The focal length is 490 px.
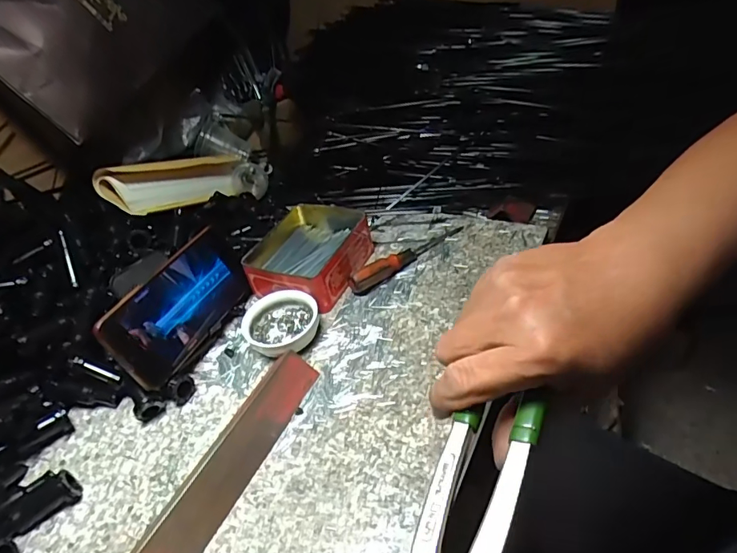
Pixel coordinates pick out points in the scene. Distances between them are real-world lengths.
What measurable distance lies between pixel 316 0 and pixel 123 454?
0.742 m

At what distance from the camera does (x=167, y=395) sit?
43.2 cm

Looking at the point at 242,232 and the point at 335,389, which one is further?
the point at 242,232

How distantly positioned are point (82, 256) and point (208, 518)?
1.033 feet

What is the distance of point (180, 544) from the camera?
0.329m

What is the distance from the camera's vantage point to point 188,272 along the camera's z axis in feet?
1.564

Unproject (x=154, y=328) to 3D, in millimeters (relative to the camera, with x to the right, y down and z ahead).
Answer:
(-192, 47, 436)

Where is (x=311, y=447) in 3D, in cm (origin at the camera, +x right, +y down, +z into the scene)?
(-4.5, 13.4, 38.1)

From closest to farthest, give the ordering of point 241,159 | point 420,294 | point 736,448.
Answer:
point 420,294 < point 241,159 < point 736,448

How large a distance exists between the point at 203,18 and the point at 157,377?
1.846 ft

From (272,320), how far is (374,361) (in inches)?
4.76

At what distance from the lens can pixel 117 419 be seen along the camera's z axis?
44.3 centimetres

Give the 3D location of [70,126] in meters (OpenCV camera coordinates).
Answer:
(-0.338, -0.170, 0.550)

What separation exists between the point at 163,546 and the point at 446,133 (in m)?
0.516

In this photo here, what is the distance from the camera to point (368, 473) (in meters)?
0.356

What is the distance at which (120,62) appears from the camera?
596 mm

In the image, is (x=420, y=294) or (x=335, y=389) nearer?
(x=335, y=389)

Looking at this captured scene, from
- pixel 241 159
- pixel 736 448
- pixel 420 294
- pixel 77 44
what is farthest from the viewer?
pixel 736 448

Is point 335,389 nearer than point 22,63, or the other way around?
point 335,389

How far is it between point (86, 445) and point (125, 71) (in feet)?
1.450

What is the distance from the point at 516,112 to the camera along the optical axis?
1.957ft

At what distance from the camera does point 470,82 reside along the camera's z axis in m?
0.639

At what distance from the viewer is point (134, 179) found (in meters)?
0.583
